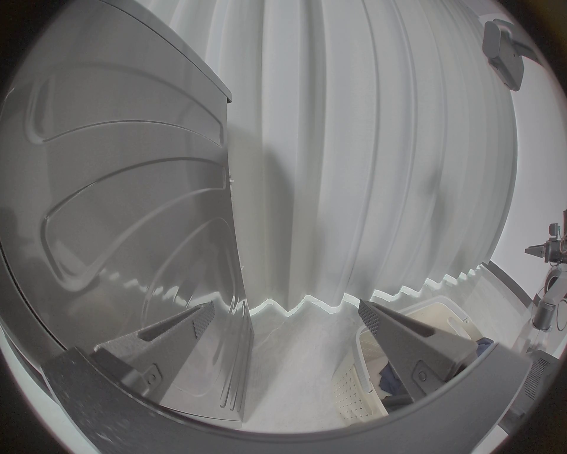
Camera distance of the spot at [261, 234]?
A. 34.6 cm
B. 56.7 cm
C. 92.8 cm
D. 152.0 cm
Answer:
B. 56.7 cm
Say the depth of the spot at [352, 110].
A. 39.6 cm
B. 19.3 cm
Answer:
A. 39.6 cm
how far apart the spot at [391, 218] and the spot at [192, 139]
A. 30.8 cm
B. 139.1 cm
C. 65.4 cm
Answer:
C. 65.4 cm
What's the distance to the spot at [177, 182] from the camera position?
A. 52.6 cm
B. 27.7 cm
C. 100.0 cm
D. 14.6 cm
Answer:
D. 14.6 cm
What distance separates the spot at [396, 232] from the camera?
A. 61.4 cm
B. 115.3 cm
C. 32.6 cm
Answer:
A. 61.4 cm
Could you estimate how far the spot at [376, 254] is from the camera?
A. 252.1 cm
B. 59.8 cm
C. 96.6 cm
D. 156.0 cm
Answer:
B. 59.8 cm
